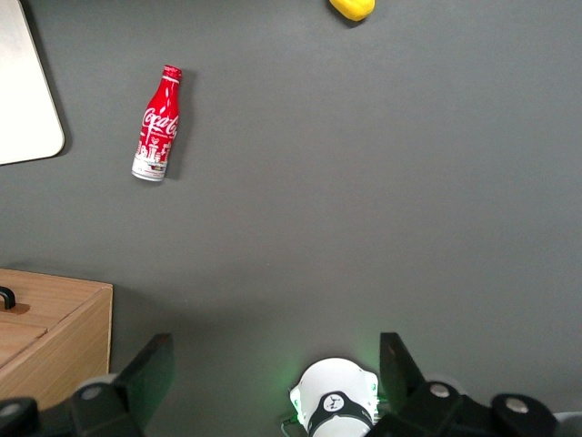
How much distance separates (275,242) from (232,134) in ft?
0.70

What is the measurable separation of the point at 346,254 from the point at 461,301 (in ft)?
0.87

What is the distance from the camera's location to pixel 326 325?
28.25 inches

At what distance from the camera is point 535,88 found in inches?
24.09

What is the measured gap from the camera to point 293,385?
0.75 meters

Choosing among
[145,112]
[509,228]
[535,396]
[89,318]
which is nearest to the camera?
[145,112]

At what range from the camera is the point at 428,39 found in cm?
58.5

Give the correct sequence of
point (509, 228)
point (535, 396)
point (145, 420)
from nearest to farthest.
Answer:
point (145, 420) < point (509, 228) < point (535, 396)

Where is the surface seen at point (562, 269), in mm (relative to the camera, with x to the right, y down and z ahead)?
(543, 102, 704)

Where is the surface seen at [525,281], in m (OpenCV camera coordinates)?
(0.469, 0.128, 0.709)

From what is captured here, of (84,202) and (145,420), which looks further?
(84,202)

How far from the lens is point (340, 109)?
0.61 m

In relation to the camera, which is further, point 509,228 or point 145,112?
point 509,228

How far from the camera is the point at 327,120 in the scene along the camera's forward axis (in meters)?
0.61

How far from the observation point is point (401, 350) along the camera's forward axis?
0.403 feet

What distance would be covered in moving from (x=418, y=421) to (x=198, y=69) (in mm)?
618

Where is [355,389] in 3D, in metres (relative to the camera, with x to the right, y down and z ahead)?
(0.118, 0.336, 0.688)

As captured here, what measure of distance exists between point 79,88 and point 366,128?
49.7 cm

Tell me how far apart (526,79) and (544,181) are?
0.19 metres

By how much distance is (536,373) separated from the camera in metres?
0.77

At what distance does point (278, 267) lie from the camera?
682mm

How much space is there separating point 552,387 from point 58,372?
98.2 cm

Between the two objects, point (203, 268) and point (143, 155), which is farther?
point (203, 268)
